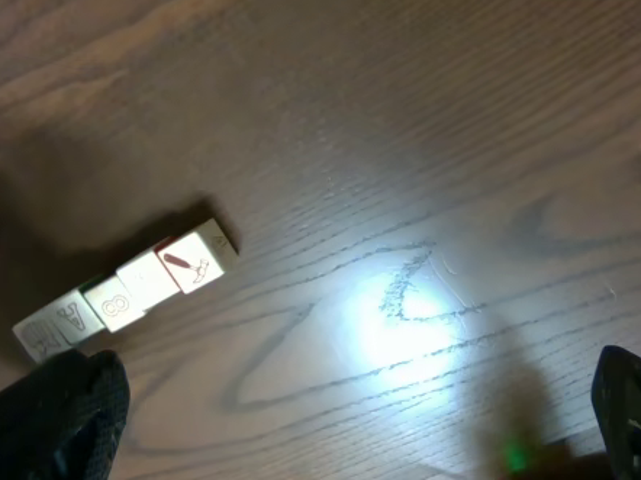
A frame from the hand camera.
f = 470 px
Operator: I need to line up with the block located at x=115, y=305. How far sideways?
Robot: 146mm to the left
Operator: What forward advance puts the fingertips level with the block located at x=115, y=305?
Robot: 166mm
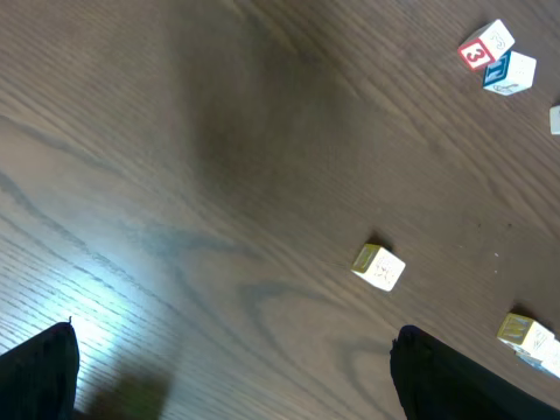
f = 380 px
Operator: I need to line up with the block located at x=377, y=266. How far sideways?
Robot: 127mm to the right
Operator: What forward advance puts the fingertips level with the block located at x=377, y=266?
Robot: 213mm
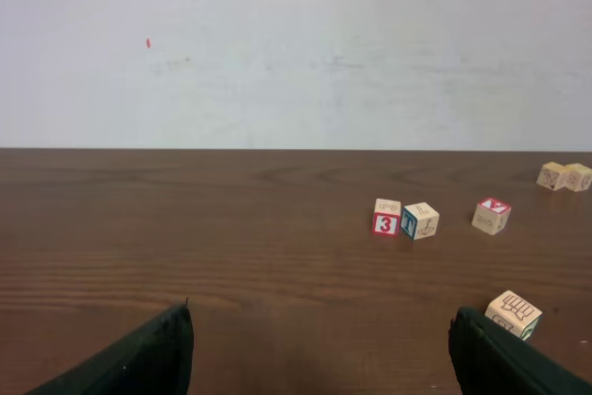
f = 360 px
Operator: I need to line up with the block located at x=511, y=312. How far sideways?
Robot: 151mm to the right
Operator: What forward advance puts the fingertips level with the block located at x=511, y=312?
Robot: 143mm
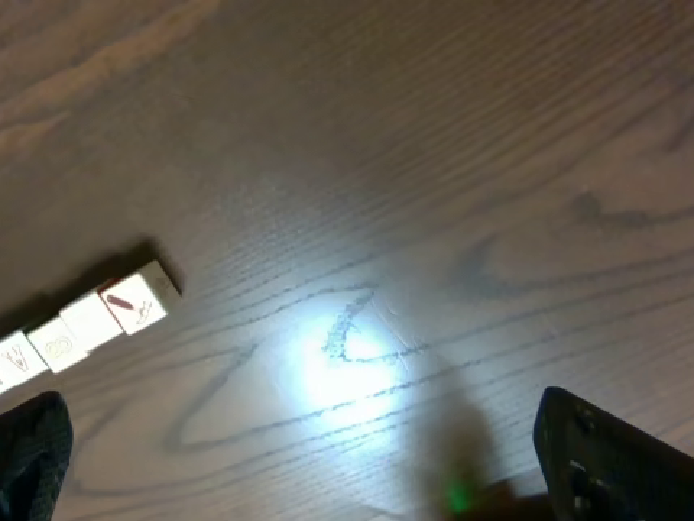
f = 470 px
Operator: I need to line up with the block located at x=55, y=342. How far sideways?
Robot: 147mm to the left
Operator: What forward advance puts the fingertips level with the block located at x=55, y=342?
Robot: 167mm
